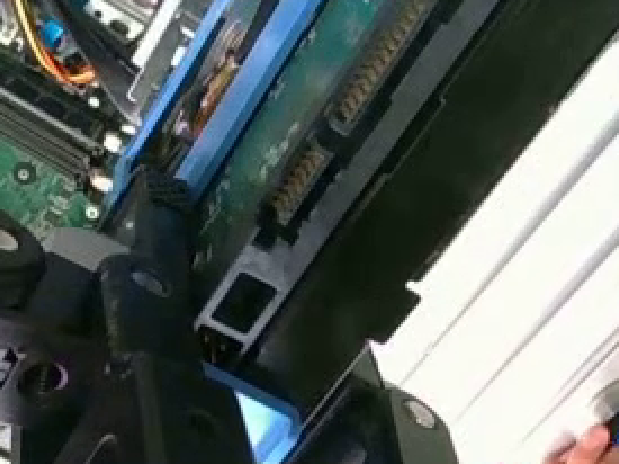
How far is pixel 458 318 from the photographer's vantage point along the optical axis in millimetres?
496

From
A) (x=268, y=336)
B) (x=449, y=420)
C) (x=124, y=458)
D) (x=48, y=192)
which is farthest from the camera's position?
(x=449, y=420)

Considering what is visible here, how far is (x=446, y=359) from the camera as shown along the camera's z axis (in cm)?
50.6

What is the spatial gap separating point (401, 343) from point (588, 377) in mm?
105

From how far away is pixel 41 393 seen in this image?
0.343 feet

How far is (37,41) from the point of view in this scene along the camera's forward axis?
1.194 ft

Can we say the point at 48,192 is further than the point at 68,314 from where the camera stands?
Yes

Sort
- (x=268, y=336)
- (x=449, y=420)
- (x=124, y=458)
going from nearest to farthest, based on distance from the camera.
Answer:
(x=124, y=458), (x=268, y=336), (x=449, y=420)

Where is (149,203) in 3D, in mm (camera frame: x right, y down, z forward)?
(-26, -5, 144)

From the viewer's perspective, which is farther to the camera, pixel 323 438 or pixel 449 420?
pixel 449 420

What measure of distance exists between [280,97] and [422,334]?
0.375 meters

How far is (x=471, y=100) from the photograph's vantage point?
0.374 ft

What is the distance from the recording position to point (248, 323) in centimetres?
12.6

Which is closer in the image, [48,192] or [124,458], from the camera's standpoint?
[124,458]

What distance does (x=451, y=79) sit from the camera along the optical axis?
0.113 metres

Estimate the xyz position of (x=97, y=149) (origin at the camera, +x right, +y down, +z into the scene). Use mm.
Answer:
(-99, -39, 415)

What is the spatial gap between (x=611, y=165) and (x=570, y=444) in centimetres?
16.7

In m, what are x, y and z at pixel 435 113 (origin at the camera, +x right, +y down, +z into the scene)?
(0.015, -0.014, 0.115)

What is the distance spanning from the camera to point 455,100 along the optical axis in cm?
11.4

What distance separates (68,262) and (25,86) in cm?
31.4

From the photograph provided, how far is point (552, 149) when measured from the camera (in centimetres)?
46.1

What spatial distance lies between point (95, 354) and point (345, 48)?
2.01 inches

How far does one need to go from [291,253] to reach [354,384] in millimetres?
22
